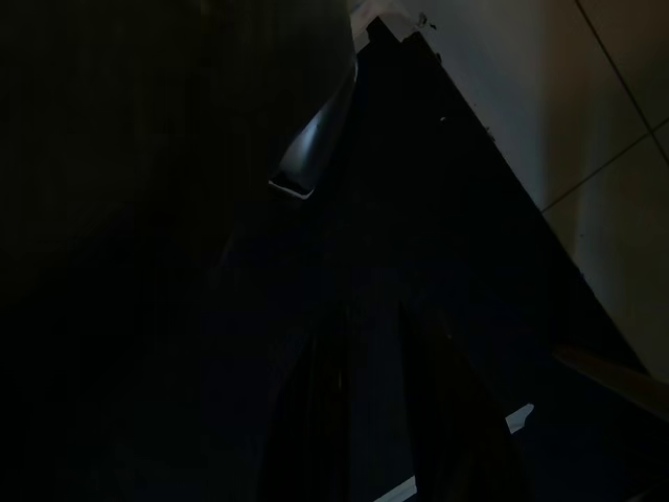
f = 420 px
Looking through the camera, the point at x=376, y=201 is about 60.0cm away.
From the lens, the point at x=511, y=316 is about 65.1cm away.
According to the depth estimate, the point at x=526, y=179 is 59.9cm from the camera.
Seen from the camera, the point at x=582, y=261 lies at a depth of 63.5cm.
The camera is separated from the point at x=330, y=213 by 60.5cm.
